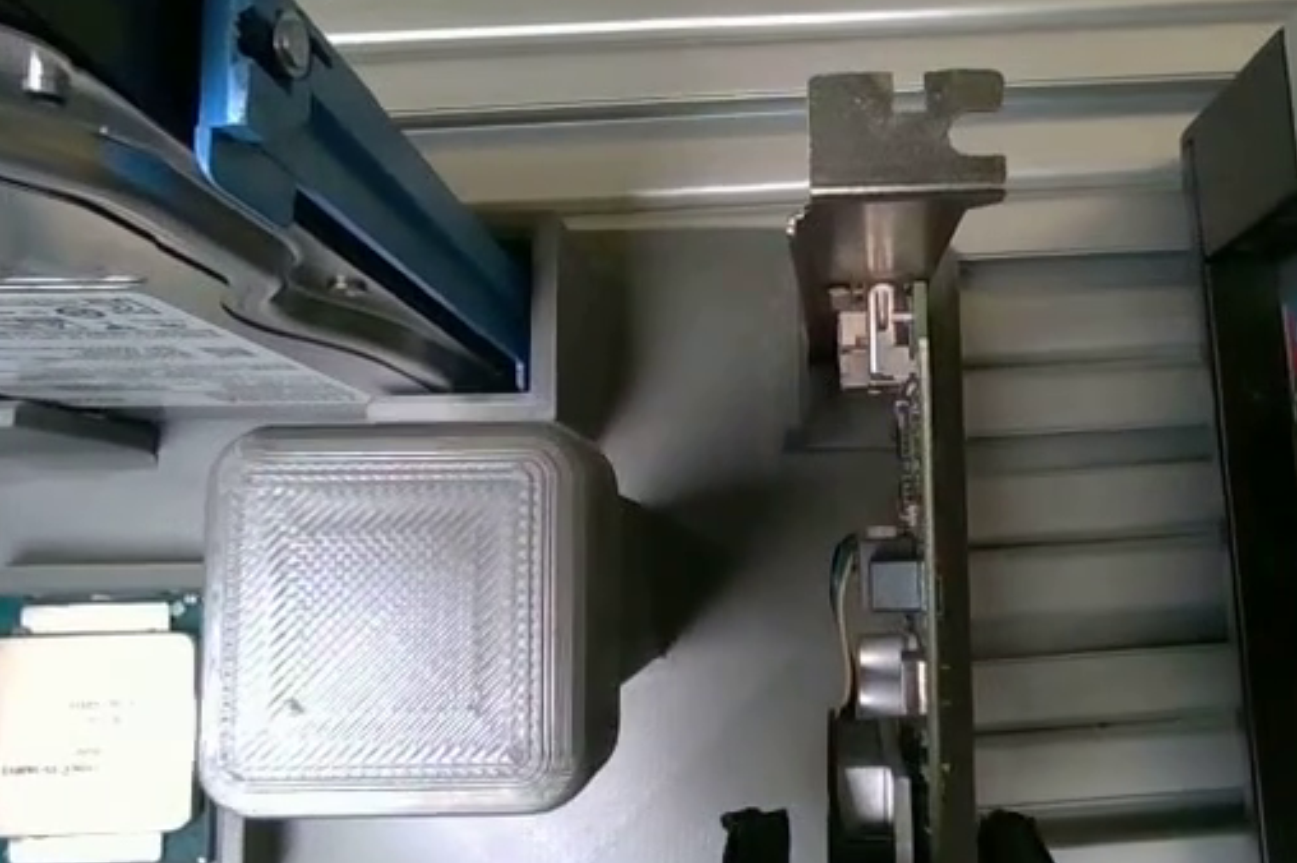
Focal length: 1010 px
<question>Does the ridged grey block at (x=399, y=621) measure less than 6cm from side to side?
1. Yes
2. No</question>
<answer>1.</answer>
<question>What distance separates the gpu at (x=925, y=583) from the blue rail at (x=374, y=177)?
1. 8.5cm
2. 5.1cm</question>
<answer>1.</answer>
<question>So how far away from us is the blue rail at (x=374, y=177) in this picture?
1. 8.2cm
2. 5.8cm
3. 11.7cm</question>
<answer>3.</answer>
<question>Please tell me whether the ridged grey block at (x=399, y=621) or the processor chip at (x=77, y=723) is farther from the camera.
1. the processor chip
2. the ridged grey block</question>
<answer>1.</answer>
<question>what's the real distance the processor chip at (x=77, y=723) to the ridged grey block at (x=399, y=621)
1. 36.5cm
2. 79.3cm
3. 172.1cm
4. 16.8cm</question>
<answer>4.</answer>
